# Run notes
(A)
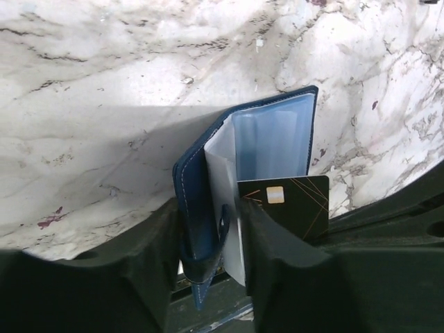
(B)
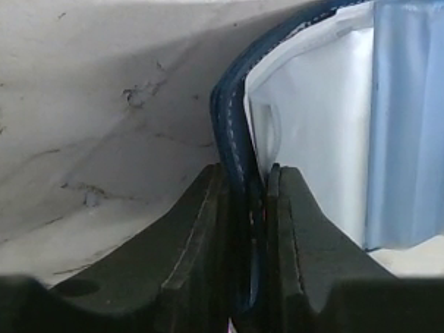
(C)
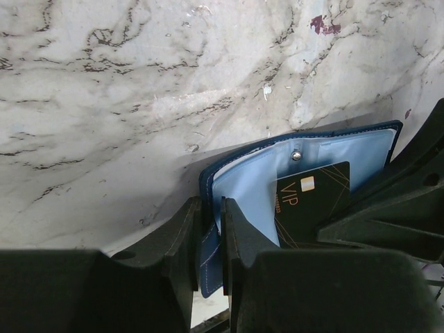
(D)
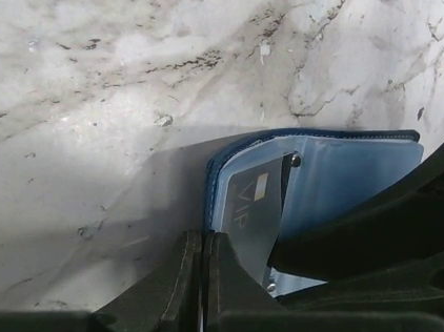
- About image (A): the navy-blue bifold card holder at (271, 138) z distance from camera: 0.197 metres
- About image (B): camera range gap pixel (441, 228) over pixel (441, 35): 0.047 metres
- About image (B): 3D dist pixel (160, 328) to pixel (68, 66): 0.085 metres
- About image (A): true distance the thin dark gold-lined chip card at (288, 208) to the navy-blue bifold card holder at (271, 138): 0.065 metres
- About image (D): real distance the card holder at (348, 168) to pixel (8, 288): 0.153 metres
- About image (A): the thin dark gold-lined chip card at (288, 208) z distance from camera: 0.148 metres
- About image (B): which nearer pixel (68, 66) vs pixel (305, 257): pixel (305, 257)
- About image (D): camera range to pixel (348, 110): 0.223 metres
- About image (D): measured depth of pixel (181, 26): 0.137 metres
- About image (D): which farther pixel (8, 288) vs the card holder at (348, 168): the card holder at (348, 168)
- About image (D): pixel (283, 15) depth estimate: 0.167 metres
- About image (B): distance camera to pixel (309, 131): 0.170 metres
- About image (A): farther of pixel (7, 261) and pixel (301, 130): pixel (301, 130)
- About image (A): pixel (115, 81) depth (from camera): 0.129 metres
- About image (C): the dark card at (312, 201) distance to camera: 0.188 metres
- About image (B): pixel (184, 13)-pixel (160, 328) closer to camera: pixel (160, 328)
